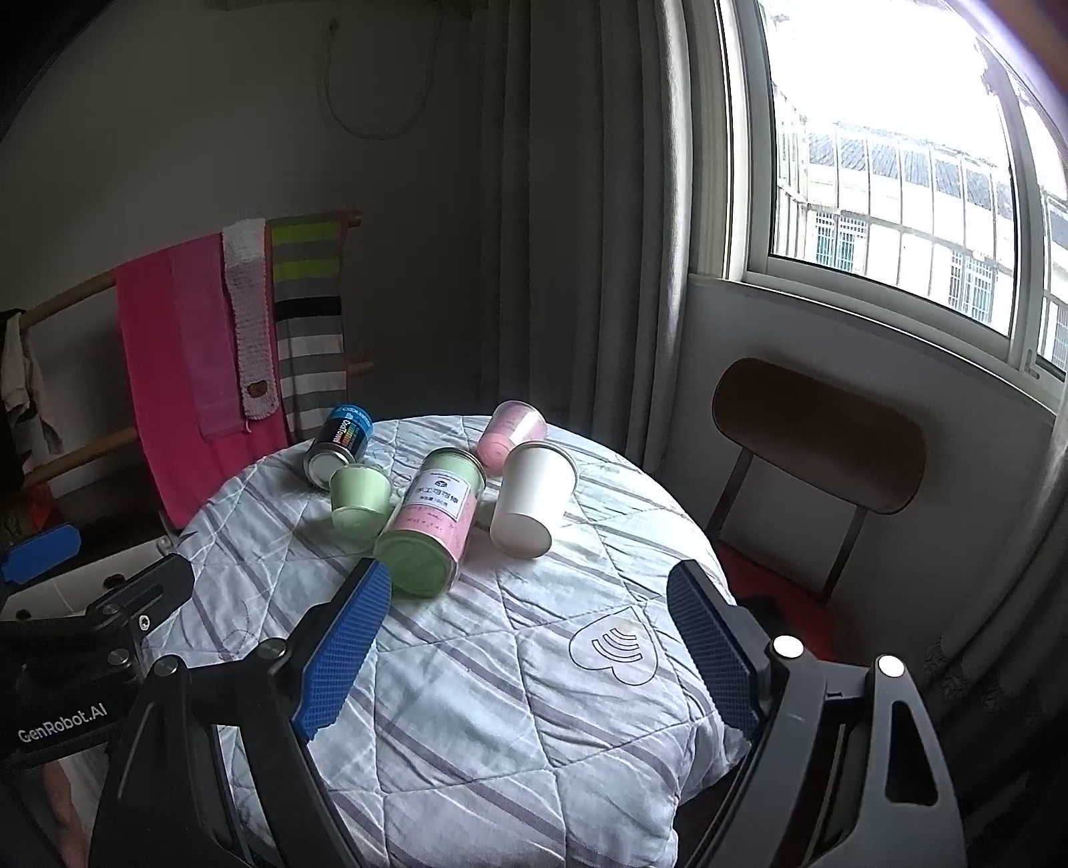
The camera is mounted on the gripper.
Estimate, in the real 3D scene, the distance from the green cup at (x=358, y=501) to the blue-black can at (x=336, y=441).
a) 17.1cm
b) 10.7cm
b
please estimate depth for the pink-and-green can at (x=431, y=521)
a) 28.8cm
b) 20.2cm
a
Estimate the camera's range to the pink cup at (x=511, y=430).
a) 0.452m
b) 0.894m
a
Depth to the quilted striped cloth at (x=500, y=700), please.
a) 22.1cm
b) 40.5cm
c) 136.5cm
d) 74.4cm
a
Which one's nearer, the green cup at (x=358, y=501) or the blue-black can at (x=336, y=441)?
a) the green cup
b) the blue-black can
a
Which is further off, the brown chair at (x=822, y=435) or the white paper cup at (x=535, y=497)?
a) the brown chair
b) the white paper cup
a
